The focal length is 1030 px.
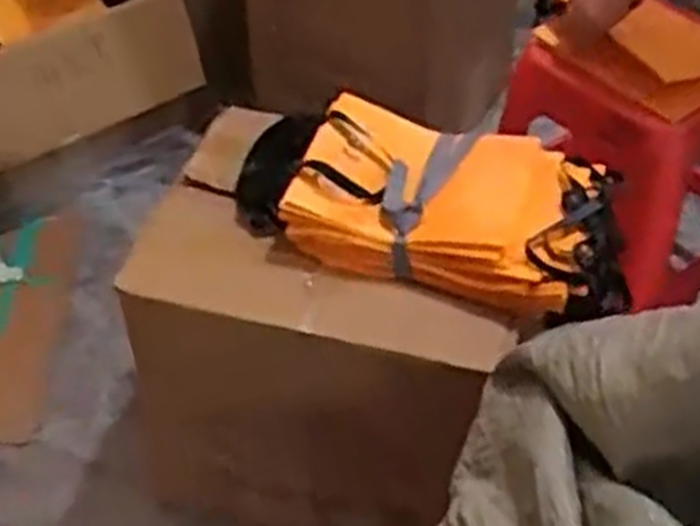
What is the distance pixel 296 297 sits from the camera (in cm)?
122.8

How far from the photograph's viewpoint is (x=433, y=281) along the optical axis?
1168mm

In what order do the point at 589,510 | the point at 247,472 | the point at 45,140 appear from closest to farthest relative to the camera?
the point at 589,510 → the point at 247,472 → the point at 45,140

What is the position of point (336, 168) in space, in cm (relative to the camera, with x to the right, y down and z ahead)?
(-1.5, -11.1, 121.0)

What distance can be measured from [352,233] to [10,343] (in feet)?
3.10

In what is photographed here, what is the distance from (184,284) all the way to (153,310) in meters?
0.08

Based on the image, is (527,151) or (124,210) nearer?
(527,151)

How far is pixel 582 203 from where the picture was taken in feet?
3.79

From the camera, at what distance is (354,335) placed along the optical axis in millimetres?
1208

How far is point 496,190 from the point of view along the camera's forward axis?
1.17 meters

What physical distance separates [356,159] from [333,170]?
0.122 ft

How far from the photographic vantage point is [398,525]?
138.1 centimetres

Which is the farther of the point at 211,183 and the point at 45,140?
the point at 45,140

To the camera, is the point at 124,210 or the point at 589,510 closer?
the point at 589,510

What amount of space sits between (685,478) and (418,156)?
69.8 cm

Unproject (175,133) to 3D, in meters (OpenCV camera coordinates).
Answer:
(-0.312, -0.233, 1.876)

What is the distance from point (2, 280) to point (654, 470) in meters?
1.44

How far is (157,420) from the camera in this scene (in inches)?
48.33

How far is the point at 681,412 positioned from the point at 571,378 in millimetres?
89

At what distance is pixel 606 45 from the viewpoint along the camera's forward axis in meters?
1.36

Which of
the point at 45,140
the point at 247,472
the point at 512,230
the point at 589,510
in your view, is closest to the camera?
the point at 589,510

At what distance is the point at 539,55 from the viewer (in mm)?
1410

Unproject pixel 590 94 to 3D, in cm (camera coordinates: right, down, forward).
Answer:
(33.7, -23.6, 141.3)
